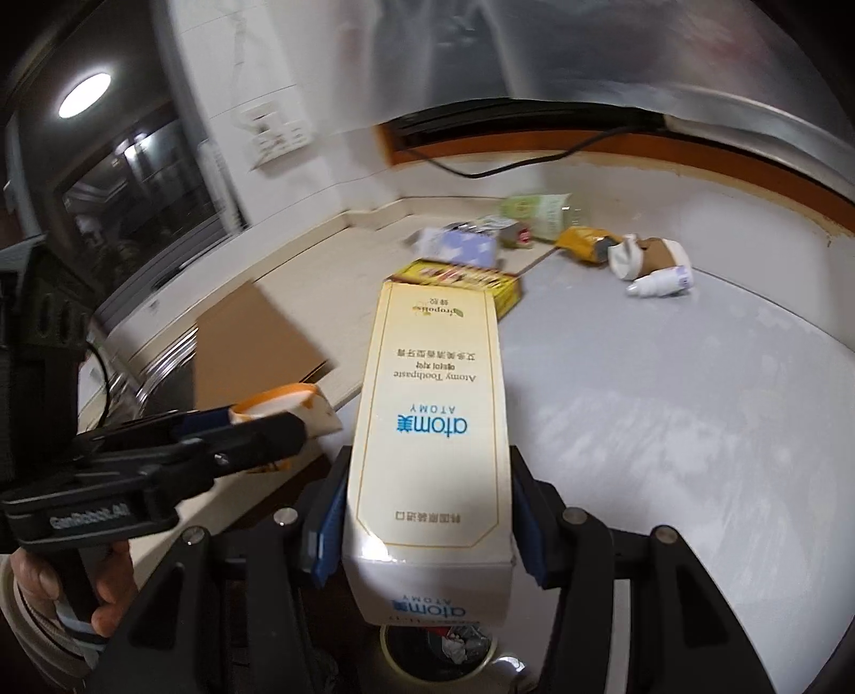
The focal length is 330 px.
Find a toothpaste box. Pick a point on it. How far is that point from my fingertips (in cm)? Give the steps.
Where the fingertips would meet: pixel (431, 456), depth ≈ 12.9 cm
Toothpaste box: pixel (426, 552), depth ≈ 7.9 cm
Ahead = object depth − fingertip depth = 7.9 − 12.9 = -5.0 cm
Right of the fingertips ≈ -0.2 cm
Down from the fingertips ≈ 1.4 cm
Total distance = √(ahead² + right² + down²) = √((-5.0)² + (-0.2)² + 1.4²) = 5.2 cm
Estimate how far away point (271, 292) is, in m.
0.549
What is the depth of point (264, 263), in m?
0.653
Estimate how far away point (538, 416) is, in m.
0.208
